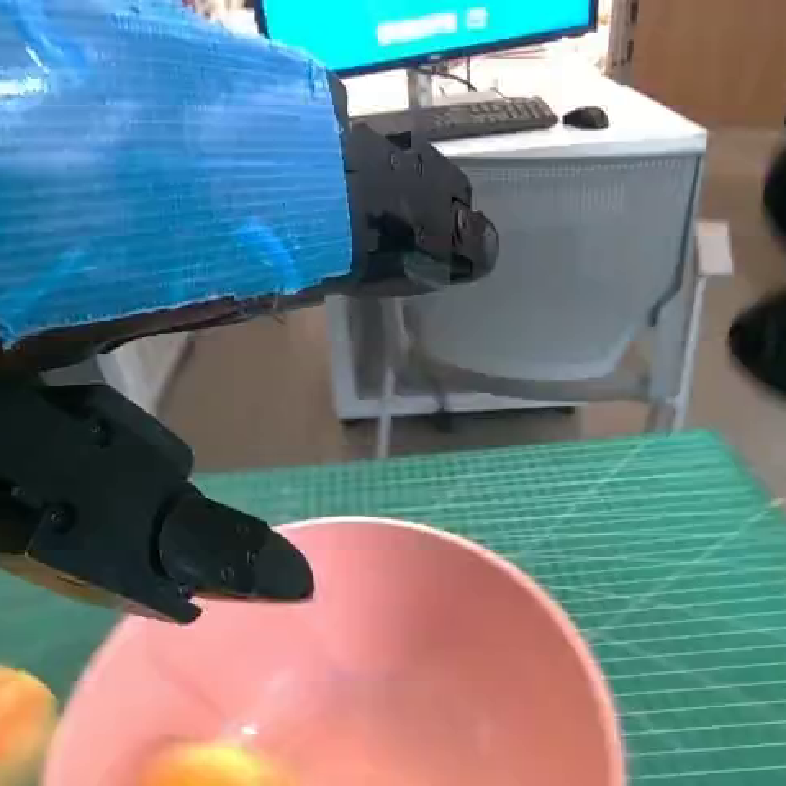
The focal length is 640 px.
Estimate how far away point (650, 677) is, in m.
0.326
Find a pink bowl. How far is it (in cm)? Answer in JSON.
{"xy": [367, 655], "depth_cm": 31.8}
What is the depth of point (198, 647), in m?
0.284
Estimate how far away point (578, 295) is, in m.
0.980
